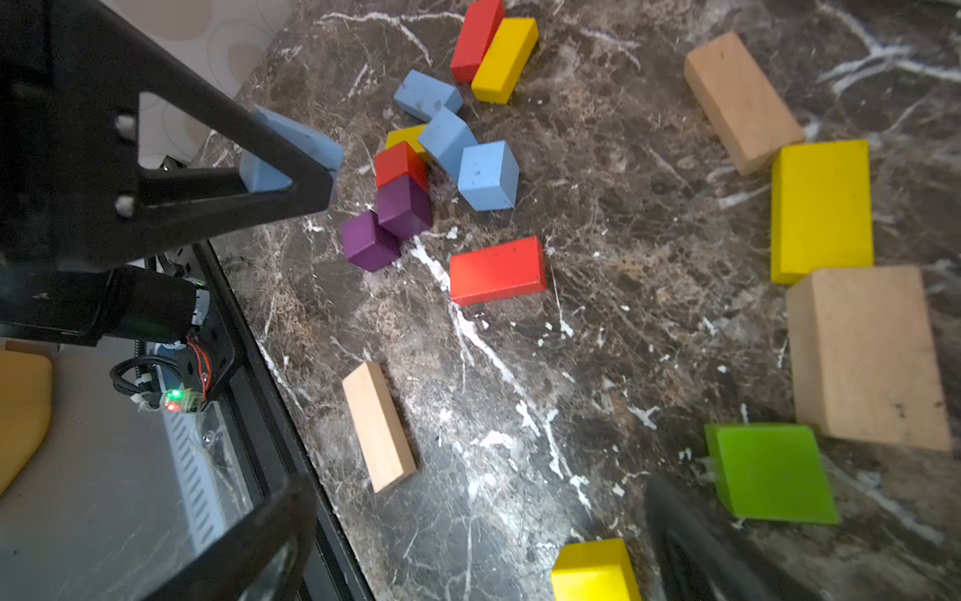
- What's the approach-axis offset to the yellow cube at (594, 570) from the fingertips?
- 1.5cm
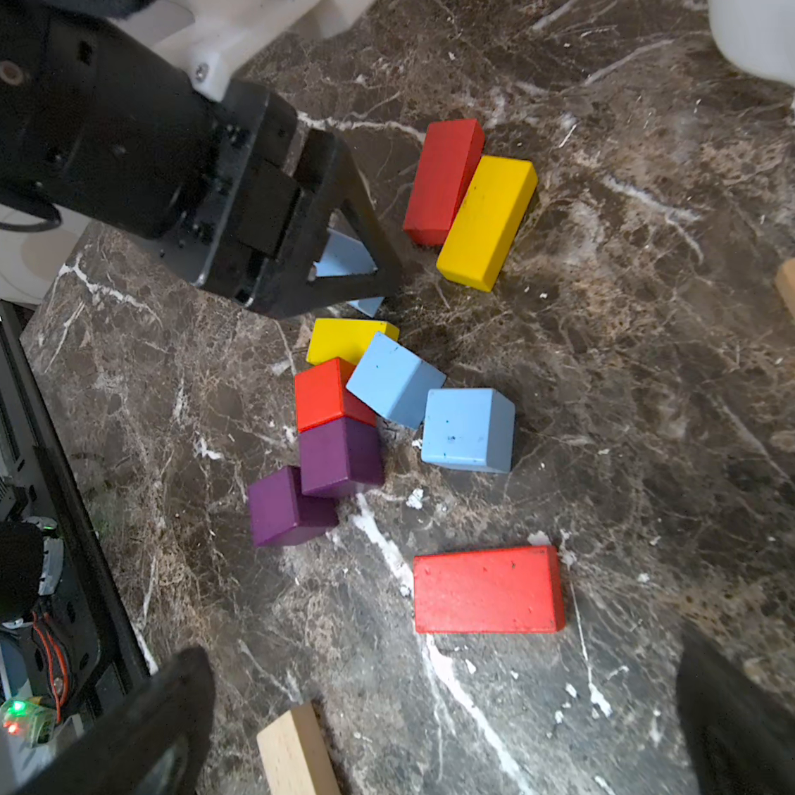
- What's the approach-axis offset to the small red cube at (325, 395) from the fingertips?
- 14.5cm
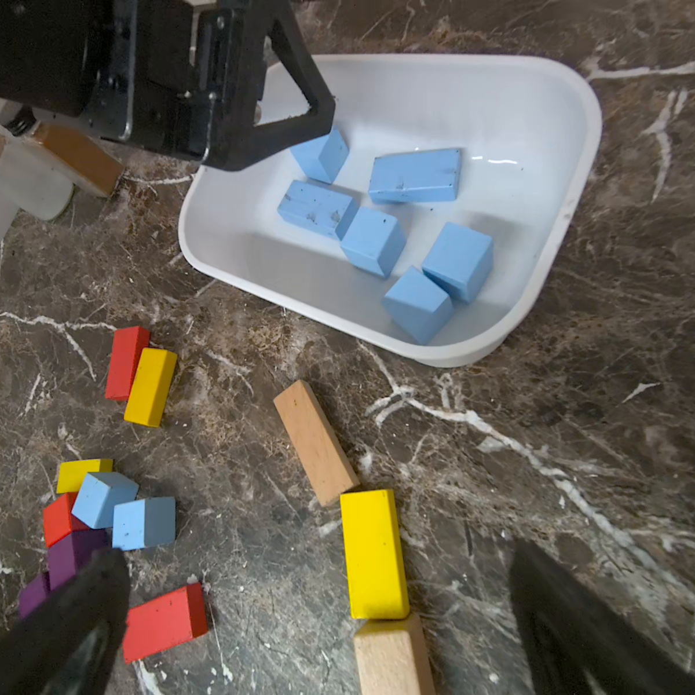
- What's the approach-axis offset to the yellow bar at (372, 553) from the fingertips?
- 8.4cm
